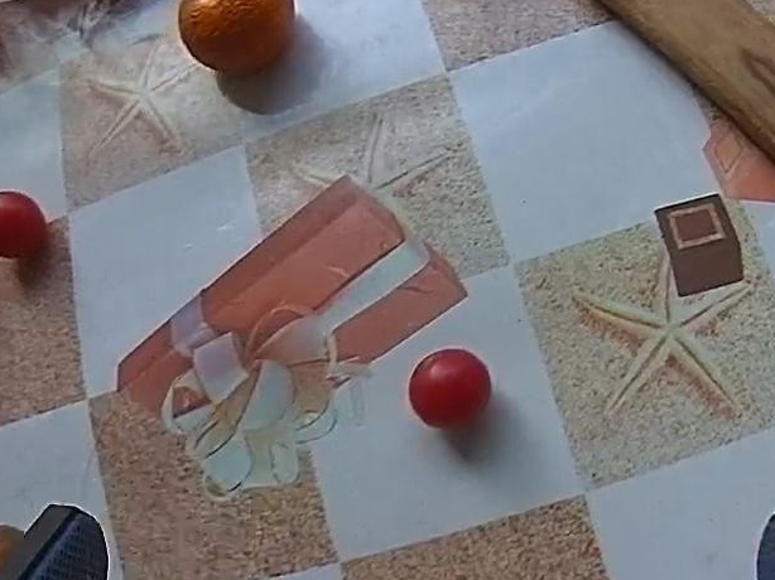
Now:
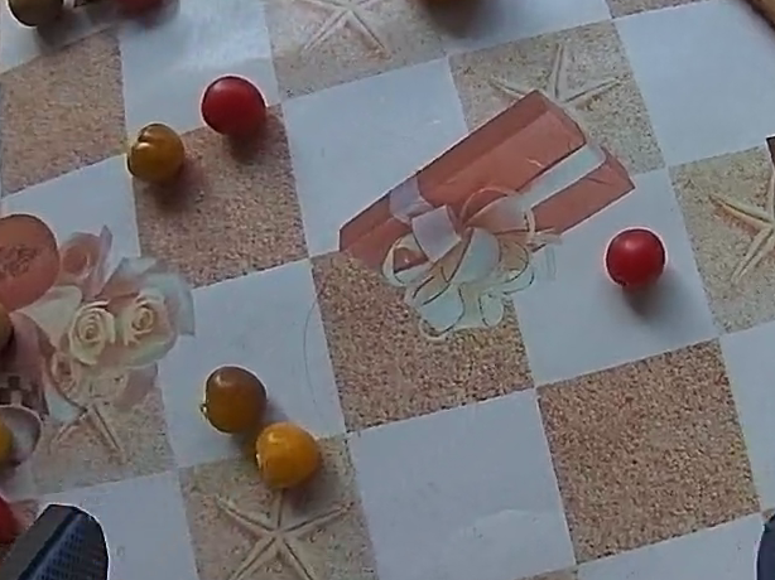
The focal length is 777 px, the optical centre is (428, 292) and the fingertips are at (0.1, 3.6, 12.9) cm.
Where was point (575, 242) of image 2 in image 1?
[386, 372]
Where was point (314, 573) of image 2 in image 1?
out of view
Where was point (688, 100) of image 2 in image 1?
[545, 169]
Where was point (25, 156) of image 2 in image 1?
out of view
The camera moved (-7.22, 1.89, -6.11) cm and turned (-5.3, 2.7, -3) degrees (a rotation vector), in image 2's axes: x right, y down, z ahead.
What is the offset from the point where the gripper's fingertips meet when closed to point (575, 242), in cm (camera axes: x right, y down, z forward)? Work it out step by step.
Same point in image 1: (386, 372)
Lens distortion: small
Without the rotation = (386, 372) rotated by (5.3, -2.7, 3) degrees = (347, 297)
Disparity in x = 347 − 575 = -228 px
Pixels from centre = 347 − 428 = -81 px
Depth = (focal length × move right − pixels from centre × move ahead) ÷ disparity = (777 × (-7.22) − (-81) × (-6.11)) ÷ (-228) = (-5609.94 − 494.91) ÷ (-228) = -6104.85 ÷ (-228) = 26.8 cm
Right of the camera = (x − centre x) × depth ÷ focal length = (575 − 428) × 26.8 ÷ 777 = 5.1 cm
Down from the camera = (y − centre y) × depth ÷ focal length = (242 − 292) × 26.8 ÷ 777 = -1.7 cm
From the fingertips = (right, down, depth) − fingertips = (5.1, -1.7, 26.8) − (0.1, 3.6, 12.9) = (5.0, -5.3, 13.9) cm
Between the fingers? no
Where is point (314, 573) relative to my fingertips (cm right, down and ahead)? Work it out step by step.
Same point in image 1: out of view, so can't triangulate
Depth ≈ 25.6 cm
Right of the camera ≈ -4.0 cm
Down from the camera ≈ 9.8 cm
From the fingertips = (right, down, depth) − fingertips = (-4.0, 9.8, 25.6) − (0.1, 3.6, 12.9) = (-4.1, 6.2, 12.7) cm
Between the fingers? no
